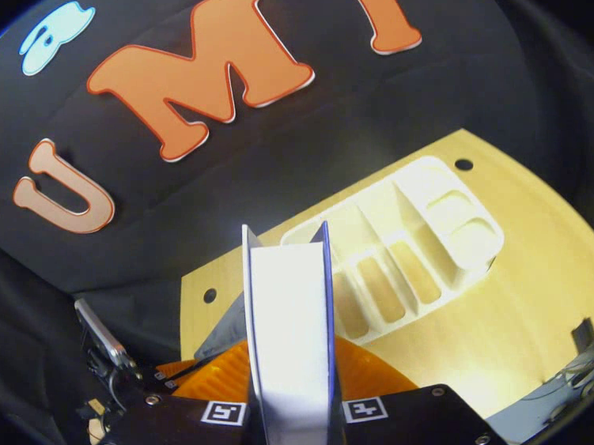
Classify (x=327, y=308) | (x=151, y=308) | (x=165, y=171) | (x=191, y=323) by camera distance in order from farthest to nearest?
(x=151, y=308) > (x=191, y=323) > (x=165, y=171) > (x=327, y=308)

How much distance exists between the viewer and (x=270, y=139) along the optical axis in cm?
51.4

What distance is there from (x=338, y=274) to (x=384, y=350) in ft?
0.740

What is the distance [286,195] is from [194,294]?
0.466m

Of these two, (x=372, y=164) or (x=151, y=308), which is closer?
(x=372, y=164)

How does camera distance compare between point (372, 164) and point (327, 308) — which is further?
point (372, 164)

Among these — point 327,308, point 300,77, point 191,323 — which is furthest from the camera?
point 191,323

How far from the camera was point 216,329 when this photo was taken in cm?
56.8

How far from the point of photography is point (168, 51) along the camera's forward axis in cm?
29.4

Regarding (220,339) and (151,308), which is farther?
(151,308)

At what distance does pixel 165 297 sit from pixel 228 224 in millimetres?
467

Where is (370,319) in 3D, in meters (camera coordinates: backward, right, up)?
(-0.466, 0.152, -0.222)

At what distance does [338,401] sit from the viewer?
73 millimetres

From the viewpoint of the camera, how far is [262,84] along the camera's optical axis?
1.329 feet

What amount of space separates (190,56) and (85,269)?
2.479ft

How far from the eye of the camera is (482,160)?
0.573 meters

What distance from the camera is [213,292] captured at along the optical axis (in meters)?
0.718

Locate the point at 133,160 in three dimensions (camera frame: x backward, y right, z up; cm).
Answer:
(-43.9, -34.2, 15.4)

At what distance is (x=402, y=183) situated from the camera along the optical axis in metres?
0.431

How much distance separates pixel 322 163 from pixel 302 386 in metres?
0.590

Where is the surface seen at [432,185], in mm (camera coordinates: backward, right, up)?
(-405, 243, 77)

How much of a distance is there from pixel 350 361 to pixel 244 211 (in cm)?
60.5

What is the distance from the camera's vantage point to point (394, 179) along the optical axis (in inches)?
17.31
